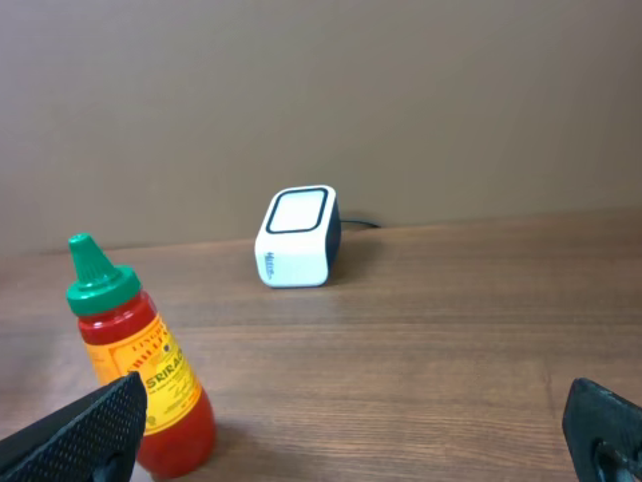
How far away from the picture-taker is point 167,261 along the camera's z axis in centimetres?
68.4

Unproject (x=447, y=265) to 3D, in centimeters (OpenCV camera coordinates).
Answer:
(15.0, 2.9, 50.3)

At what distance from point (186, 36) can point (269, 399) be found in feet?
1.555

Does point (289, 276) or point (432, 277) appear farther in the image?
point (289, 276)

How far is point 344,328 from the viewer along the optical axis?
1.426 ft

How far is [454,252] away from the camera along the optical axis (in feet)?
1.727

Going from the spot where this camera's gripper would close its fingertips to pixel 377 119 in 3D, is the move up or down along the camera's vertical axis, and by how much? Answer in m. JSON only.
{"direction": "up", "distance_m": 0.194}

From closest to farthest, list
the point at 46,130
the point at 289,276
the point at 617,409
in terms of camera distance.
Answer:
the point at 617,409
the point at 289,276
the point at 46,130

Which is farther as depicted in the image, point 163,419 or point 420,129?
point 420,129

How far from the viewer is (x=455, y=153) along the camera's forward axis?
562mm

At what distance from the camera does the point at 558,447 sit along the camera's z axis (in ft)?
0.881

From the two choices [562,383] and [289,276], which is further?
[289,276]

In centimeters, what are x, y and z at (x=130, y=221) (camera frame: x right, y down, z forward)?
(-31.6, -3.2, 74.9)

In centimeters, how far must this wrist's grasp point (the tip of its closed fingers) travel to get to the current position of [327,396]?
27.7

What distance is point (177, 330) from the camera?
500 millimetres

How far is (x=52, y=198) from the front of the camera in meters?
0.767

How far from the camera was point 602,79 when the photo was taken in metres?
0.480

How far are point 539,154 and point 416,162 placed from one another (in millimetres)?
158

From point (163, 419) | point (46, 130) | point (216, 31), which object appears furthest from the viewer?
point (46, 130)

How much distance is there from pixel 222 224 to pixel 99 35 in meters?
0.307

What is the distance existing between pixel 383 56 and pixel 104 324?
1.423ft

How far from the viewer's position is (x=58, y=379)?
0.464 m

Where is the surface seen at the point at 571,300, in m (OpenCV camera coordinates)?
(0.240, 0.057, 0.396)

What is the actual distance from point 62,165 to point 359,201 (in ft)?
1.594

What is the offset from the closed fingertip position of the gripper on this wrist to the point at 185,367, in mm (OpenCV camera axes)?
(-100, 53, 213)

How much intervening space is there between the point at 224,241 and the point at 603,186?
55.5 centimetres

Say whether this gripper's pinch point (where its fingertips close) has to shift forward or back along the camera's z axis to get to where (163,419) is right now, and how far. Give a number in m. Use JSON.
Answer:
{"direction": "forward", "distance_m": 0.198}
